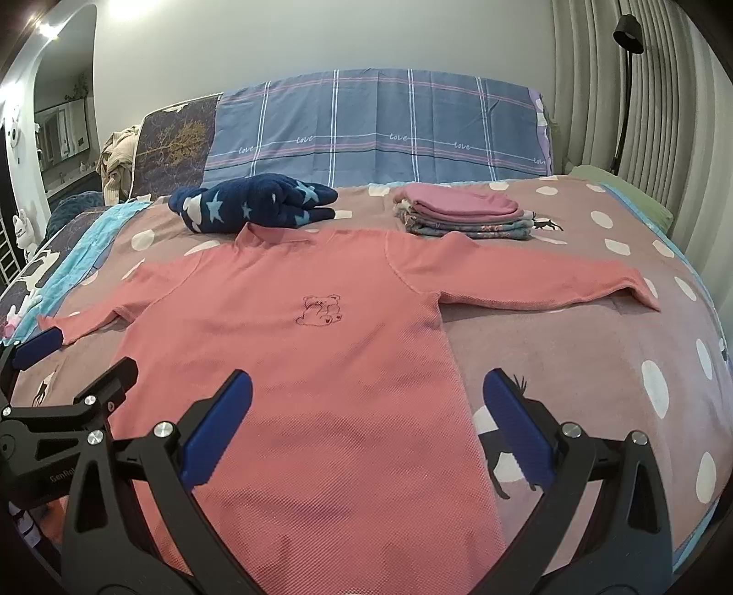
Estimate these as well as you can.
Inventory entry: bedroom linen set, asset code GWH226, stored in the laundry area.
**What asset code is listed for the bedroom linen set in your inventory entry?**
The asset code listed is GWH226.

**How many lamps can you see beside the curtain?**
There is one lamp beside the curtain.

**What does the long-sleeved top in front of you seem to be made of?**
Textured knit fabric

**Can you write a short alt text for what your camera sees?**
A coral long-sleeved top lies spread out on a polka-dot bed in front of robot grippers, with folded items behind it.

**what is distance between the spot at (530, 298) and the spot at (225, 431)
(Unit: centimeters)**
30.7

